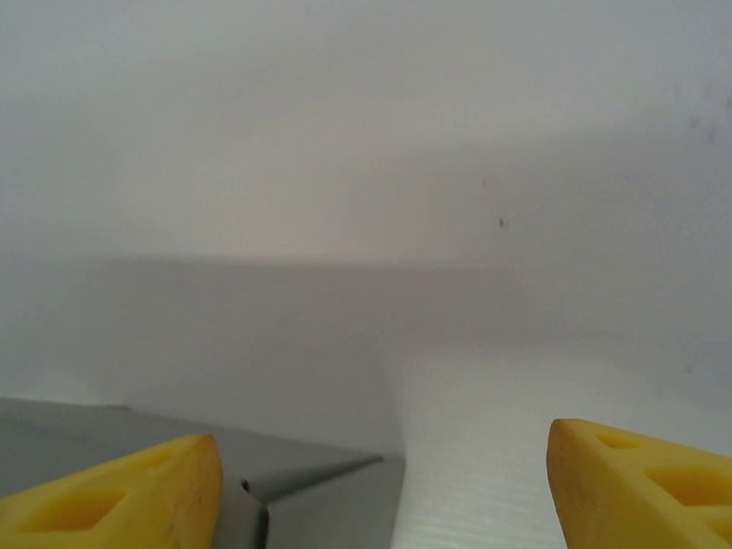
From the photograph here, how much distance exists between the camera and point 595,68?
7.99 inches

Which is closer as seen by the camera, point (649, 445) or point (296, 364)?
point (649, 445)

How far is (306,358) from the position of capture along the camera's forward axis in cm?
21.4

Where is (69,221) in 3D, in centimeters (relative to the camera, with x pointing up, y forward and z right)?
(3.3, 29.0, -18.5)

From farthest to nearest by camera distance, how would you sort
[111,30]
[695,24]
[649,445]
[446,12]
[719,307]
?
[111,30]
[446,12]
[695,24]
[719,307]
[649,445]

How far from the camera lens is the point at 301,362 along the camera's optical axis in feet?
0.705

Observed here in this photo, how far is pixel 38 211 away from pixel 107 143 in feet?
0.213

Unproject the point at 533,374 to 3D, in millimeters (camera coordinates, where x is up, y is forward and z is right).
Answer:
(-39, 181, 65)

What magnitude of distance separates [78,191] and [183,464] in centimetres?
27.6

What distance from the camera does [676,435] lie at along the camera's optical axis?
0.161m

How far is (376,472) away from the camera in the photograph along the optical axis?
0.557ft

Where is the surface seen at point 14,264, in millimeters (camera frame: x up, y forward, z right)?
(6, 297, -225)

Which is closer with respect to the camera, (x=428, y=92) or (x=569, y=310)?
(x=569, y=310)

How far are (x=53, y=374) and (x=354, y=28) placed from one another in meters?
0.257

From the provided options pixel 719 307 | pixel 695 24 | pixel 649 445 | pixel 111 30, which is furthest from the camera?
pixel 111 30

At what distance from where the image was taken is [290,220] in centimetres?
23.6

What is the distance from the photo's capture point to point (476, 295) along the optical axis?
0.196m

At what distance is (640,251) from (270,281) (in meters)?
0.163

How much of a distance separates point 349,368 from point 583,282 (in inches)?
4.08

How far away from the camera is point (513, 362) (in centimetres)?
18.5

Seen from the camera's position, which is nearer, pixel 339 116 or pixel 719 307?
pixel 719 307

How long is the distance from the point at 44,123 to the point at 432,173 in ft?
0.928

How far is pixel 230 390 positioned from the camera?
223 millimetres
